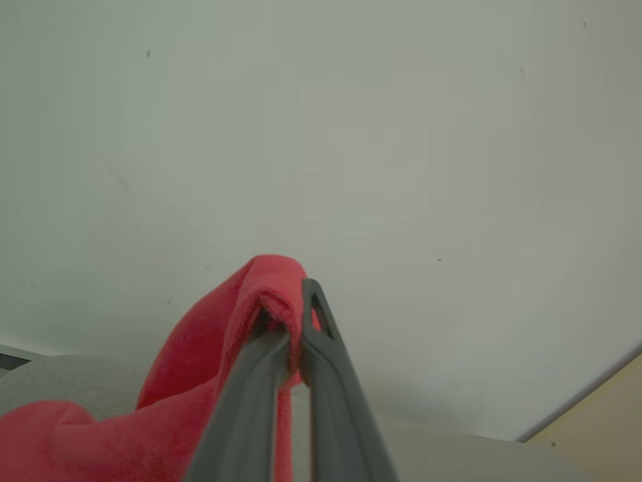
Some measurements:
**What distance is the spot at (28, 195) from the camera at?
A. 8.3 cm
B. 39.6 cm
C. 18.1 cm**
B.

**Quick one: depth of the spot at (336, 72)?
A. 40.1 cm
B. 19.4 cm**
A.

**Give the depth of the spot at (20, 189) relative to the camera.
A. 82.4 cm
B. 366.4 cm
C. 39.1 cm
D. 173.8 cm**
C.

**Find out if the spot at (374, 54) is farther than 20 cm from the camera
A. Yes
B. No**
A.

